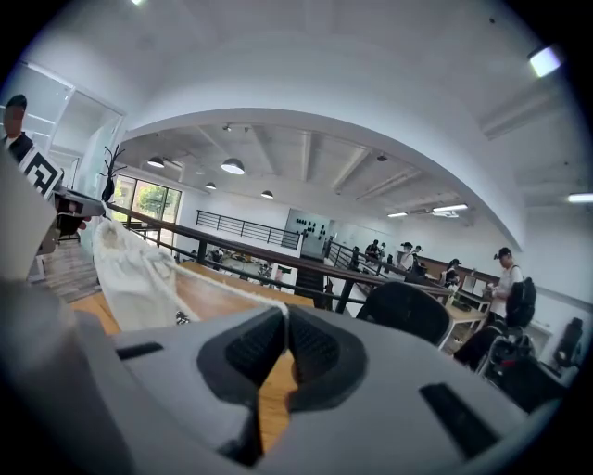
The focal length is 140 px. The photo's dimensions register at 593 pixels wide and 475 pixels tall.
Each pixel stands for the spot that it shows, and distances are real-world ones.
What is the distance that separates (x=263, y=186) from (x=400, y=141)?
18.852ft

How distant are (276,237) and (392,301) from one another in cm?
610.0

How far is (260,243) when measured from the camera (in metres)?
6.450

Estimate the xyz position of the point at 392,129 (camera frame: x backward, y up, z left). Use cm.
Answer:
(-86.1, 92.1, -88.5)

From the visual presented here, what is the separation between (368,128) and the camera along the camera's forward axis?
2.878 ft

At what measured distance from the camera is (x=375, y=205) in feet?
18.604

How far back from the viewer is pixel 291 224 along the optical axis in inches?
245.54

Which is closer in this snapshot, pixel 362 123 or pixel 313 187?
pixel 362 123

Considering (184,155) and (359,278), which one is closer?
(359,278)

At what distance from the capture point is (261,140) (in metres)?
3.518

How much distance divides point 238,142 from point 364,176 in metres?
4.293

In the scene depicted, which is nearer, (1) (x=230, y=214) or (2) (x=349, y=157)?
(2) (x=349, y=157)

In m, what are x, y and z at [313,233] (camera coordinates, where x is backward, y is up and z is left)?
(-6.227, 0.163, -1.101)

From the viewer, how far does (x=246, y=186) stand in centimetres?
603.9

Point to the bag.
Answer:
(131, 274)

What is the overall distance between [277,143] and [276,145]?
0.109 meters

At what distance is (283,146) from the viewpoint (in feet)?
12.650

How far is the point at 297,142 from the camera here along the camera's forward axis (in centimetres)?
353.3
